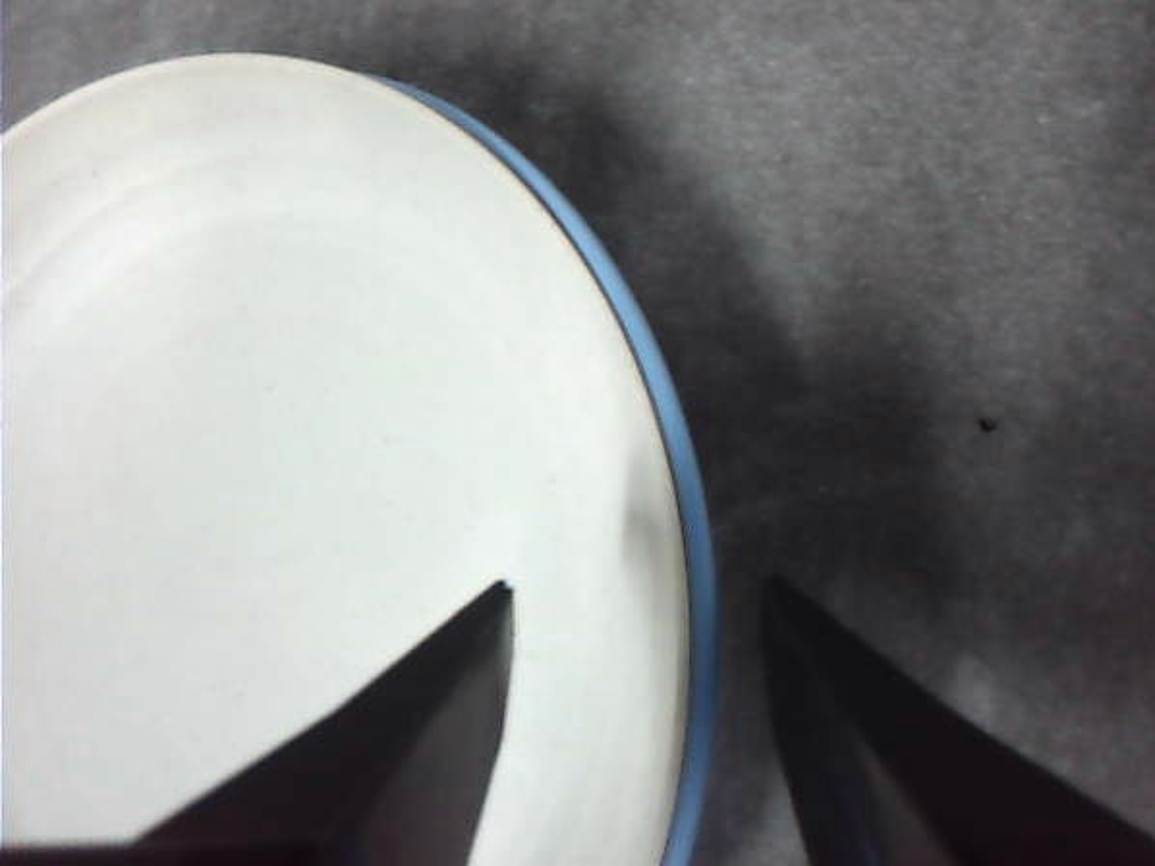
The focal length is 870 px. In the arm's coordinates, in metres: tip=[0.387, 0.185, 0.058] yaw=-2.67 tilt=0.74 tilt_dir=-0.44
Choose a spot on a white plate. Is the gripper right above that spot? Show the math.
White plate: at (292, 381)
Spot straight below the gripper: (653, 607)
Offset right in the image ~ -0.085 m
Offset up in the image ~ 0.042 m
Image right, in the arm's axes = (cos(yaw), sin(yaw)) = (cos(-2.67), sin(-2.67)) = (-0.891, -0.454)
Image up, in the arm's axes = (-sin(yaw), cos(yaw)) = (0.454, -0.891)
Move = offset right * image right + offset up * image up = -0.085 * (-0.891, -0.454) + 0.042 * (0.454, -0.891) = (0.095, 0.001) m
Goal = tip + move = (0.387, 0.185) + (0.095, 0.001) = (0.482, 0.186) m
Distance to move = sqrt(0.095**2 + 0.001**2) = 0.095 m
Lined up (within 0.02 m)? 0.095 >= 0.02, so no
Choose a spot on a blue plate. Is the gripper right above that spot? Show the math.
Blue plate: at (682, 478)
Spot straight below the gripper: (653, 607)
Offset right in the image ~ 0.007 m
Offset up in the image ~ 0.018 m
Image right, in the arm's axes = (cos(yaw), sin(yaw)) = (cos(-2.67), sin(-2.67)) = (-0.891, -0.454)
Image up, in the arm's axes = (-sin(yaw), cos(yaw)) = (0.454, -0.891)
Move = offset right * image right + offset up * image up = 0.007 * (-0.891, -0.454) + 0.018 * (0.454, -0.891) = (0.002, -0.019) m
Goal = tip + move = (0.387, 0.185) + (0.002, -0.019) = (0.389, 0.166) m
Distance to move = sqrt(0.002**2 + (-0.019)**2) = 0.019 m
Lined up (within 0.02 m)? 0.019 < 0.02, so yes
